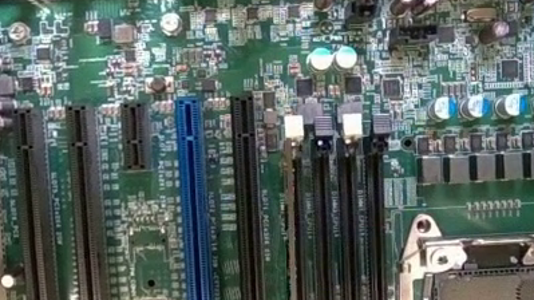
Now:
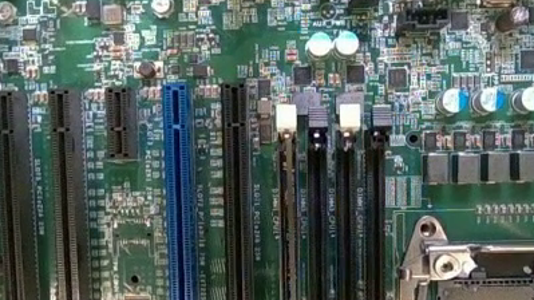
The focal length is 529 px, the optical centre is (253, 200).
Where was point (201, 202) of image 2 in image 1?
[213, 208]
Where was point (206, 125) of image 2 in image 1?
[216, 135]
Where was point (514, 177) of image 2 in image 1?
[499, 176]
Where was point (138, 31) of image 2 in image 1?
[148, 48]
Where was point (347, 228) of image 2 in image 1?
[350, 227]
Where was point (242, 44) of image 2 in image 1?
[248, 59]
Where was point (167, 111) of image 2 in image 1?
[181, 124]
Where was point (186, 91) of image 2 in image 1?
[198, 105]
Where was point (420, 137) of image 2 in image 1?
[414, 141]
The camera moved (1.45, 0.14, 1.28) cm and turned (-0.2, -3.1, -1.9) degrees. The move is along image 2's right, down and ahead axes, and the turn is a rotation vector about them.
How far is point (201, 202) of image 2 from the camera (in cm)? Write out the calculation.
In image 1: (213, 208)
Lens distortion: small
Corrected for the turn = (213, 208) rotated by (0.2, 3.1, 1.9) degrees = (241, 205)
Disparity in x = 241 - 201 = 40 px
Pixels from centre = 241 - 253 = -12 px
Depth = (focal length · move right - pixels from centre · move ahead) / disparity = (529 · 1.45 - (-12) · 1.28) / 40 = (767.05 - (-15.36)) / 40 = 782.41 / 40 = 19.6 cm
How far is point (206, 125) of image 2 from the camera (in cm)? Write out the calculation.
In image 1: (216, 135)
Lens distortion: small
Corrected for the turn = (216, 135) rotated by (0.2, 3.1, 1.9) degrees = (247, 133)
Disparity in x = 247 - 206 = 41 px
Pixels from centre = 247 - 253 = -6 px
Depth = (focal length · move right - pixels from centre · move ahead) / disparity = (529 · 1.45 - (-6) · 1.28) / 41 = (767.05 - (-7.68)) / 41 = 774.73 / 41 = 18.9 cm
